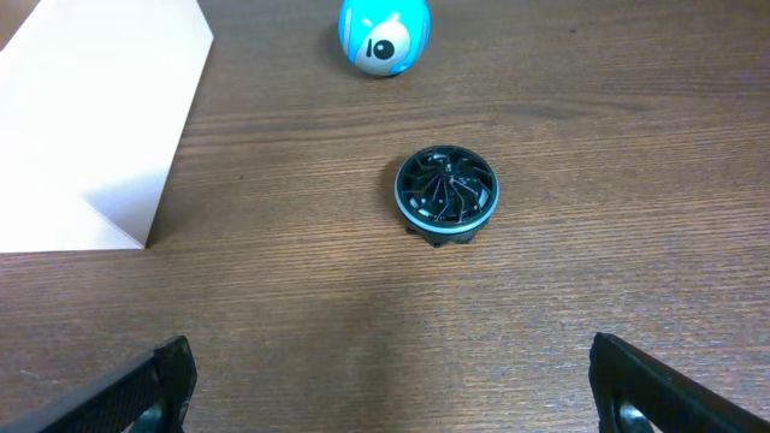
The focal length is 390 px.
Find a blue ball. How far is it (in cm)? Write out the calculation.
Pixel: (383, 25)
Endpoints: (339, 37), (428, 37)
Span in the image = 428 - 339 = 89 px
Real span ≈ 5.7 cm
Distance = focal length × real span / span in the image = 390 × 5.7 / 89 = 25.0 cm
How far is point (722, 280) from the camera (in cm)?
18.8
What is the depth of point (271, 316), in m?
0.193
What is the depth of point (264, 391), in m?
0.176
